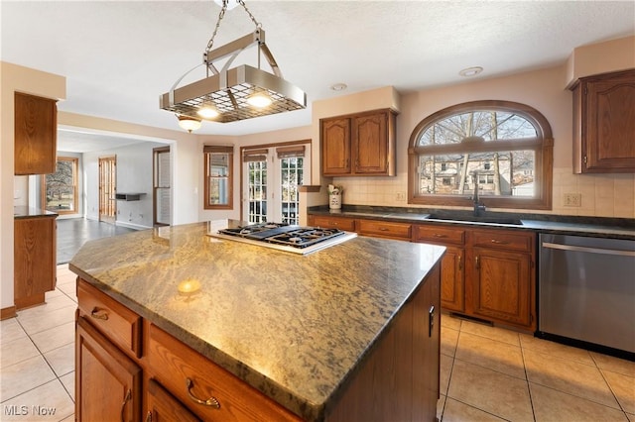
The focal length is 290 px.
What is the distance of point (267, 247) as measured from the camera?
1.50m

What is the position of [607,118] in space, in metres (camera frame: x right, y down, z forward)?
(2.34, -0.75, 2.30)

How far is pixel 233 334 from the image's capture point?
0.65 m

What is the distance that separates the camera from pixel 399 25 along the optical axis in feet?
6.85

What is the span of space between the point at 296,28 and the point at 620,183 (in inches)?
119

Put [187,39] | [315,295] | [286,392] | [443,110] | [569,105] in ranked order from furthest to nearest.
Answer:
[443,110], [569,105], [187,39], [315,295], [286,392]

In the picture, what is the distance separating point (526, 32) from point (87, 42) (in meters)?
3.45

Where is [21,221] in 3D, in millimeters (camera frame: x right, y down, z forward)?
(-2907, 102, 2801)

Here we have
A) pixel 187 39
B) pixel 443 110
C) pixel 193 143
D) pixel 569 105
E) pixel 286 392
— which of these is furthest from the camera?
pixel 193 143

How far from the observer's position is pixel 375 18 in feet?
6.59

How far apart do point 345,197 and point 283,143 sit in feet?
6.79

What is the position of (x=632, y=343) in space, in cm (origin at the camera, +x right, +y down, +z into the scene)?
(226, 95, 205)

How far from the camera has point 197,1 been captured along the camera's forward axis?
1833 mm

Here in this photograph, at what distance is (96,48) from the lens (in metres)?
2.43

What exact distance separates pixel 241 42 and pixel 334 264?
1123 millimetres

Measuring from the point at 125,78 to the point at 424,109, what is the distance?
11.0 ft

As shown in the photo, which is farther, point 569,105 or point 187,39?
point 569,105

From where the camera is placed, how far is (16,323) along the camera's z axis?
258 cm

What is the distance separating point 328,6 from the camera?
188cm

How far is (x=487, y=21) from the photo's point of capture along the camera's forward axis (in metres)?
2.03

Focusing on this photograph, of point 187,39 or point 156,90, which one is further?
point 156,90

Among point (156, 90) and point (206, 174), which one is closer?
point (156, 90)

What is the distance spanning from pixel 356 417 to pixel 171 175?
19.7 feet
